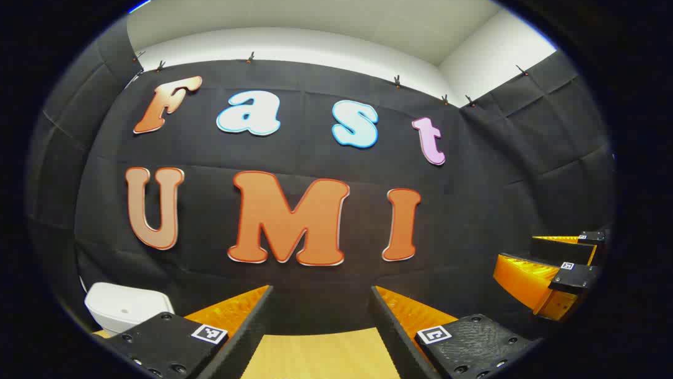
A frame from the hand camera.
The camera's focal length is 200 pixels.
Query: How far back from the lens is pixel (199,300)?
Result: ~46.0 cm.
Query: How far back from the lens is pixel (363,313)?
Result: ~54.7 cm.
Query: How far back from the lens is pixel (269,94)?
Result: ~65.9 cm.
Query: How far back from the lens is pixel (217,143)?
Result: ~55.8 cm.
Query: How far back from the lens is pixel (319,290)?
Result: ~55.4 cm.
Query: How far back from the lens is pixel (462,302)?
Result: ~46.6 cm.
